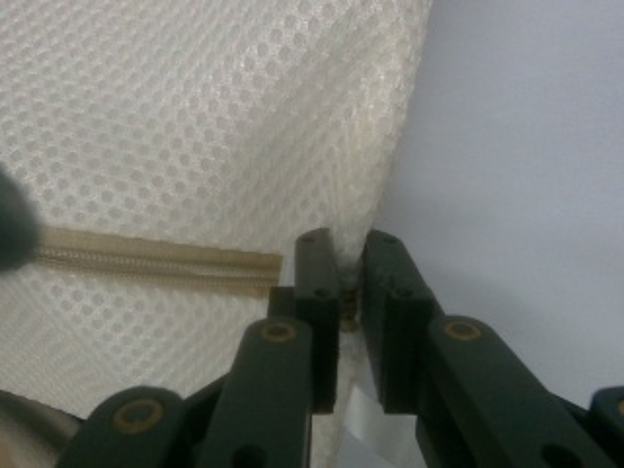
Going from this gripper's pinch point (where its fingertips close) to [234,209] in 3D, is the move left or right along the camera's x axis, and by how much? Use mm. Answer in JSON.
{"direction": "left", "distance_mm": 27}

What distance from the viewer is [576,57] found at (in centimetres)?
11.6

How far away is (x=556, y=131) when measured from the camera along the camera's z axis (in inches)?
4.79

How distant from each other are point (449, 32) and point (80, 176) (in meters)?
0.113

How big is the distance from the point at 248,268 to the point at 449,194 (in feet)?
0.216

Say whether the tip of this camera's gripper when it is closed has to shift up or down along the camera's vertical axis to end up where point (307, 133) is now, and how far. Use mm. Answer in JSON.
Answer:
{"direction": "up", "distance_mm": 30}

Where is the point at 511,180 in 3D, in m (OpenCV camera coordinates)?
(0.060, -0.016, 0.127)

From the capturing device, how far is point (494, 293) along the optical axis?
13.6 cm

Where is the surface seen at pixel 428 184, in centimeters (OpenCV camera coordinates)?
(3.6, -1.5, 13.2)

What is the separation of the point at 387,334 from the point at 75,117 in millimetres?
109

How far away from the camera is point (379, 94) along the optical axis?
0.299 ft

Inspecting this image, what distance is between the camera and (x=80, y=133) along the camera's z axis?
122mm

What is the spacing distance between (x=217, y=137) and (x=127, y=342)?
0.068 meters

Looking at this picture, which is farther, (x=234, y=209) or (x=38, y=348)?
(x=38, y=348)

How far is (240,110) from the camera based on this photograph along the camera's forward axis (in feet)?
0.350

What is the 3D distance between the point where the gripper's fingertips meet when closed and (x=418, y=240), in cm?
3.6

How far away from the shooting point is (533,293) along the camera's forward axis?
5.27 inches

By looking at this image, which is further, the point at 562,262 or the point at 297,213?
the point at 562,262

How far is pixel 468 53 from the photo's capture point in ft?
0.396

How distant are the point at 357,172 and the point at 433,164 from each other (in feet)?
0.154

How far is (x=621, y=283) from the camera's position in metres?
0.128

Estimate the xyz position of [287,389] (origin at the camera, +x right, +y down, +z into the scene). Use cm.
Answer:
(-0.3, 2.1, 5.6)

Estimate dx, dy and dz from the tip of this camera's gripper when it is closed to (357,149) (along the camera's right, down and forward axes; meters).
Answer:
(0.003, -0.025, -0.020)

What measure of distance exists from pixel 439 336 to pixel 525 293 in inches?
3.29

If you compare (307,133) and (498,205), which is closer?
(307,133)
